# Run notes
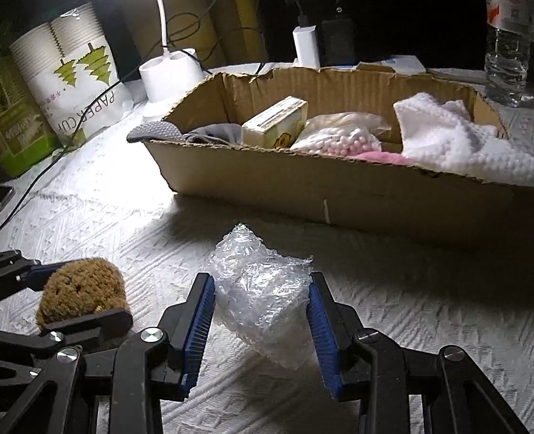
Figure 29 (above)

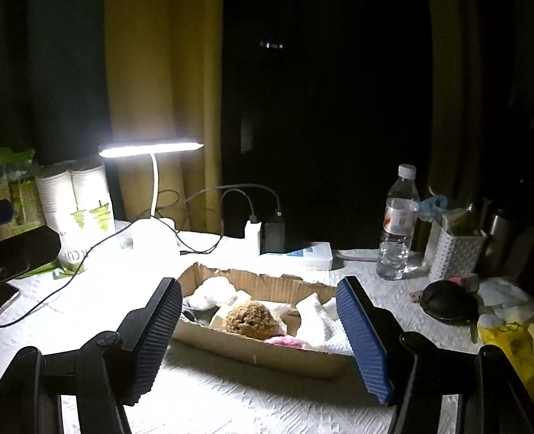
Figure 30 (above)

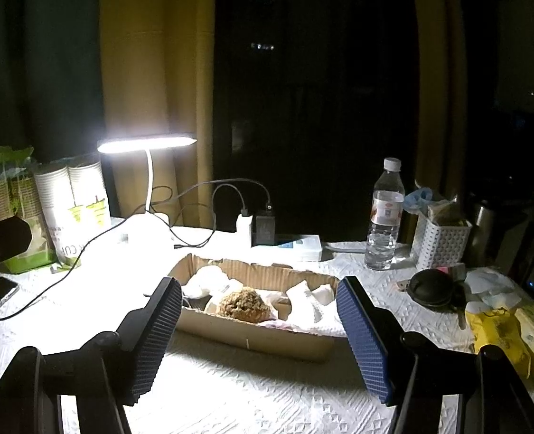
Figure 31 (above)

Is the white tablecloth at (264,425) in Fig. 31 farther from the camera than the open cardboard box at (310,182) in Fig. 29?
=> Yes
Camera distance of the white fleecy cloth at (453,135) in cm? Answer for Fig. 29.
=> 13.6 cm
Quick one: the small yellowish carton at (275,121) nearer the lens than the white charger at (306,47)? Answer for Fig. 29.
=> Yes
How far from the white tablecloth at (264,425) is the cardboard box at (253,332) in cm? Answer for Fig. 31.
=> 12.3 cm
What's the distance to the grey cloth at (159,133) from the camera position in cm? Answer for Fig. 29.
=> 20.6 cm
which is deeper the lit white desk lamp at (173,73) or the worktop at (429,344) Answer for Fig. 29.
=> The lit white desk lamp
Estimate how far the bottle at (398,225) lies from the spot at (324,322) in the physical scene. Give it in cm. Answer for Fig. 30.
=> 25.0 cm
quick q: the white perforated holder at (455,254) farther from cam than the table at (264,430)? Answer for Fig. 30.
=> Yes
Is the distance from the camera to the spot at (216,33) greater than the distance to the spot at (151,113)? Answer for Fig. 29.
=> Yes
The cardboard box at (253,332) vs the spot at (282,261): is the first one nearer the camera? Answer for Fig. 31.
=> Yes
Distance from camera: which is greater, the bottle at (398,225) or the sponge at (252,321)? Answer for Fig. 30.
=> The bottle
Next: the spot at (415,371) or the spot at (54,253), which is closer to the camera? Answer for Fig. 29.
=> The spot at (415,371)
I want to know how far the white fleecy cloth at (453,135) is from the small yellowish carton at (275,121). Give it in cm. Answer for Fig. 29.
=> 13.2 cm
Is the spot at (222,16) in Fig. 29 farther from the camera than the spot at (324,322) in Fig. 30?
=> Yes
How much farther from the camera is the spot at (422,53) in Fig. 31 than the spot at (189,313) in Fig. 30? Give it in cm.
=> 43.1 cm
